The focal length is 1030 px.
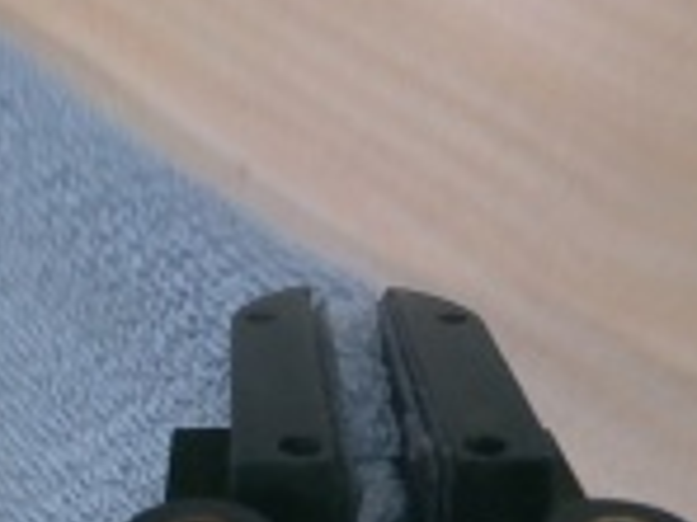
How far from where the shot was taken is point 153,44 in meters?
0.171

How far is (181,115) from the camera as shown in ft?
0.531

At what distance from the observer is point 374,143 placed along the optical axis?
15.4cm

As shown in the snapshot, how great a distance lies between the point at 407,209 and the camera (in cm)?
14.8

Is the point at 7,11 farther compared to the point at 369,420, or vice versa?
the point at 7,11

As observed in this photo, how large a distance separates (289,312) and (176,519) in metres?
0.036

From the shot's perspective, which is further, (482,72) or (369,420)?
(482,72)

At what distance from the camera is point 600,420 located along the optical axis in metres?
0.128

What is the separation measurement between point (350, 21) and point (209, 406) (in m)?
0.077

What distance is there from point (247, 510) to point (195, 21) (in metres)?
0.119

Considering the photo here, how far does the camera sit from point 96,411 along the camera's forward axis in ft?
0.388

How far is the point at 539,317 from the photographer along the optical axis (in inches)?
5.35

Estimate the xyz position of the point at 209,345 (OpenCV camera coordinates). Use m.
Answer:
(-0.017, 0.010, 0.121)

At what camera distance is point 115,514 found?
4.26 inches

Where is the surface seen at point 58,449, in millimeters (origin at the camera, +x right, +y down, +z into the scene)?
(-34, 22, 116)

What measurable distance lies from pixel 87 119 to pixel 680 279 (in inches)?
3.43

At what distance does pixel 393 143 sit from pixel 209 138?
28mm

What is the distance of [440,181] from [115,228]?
0.047m

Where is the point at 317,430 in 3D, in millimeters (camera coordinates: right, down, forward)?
(-3, 13, 80)

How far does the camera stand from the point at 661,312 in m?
0.134
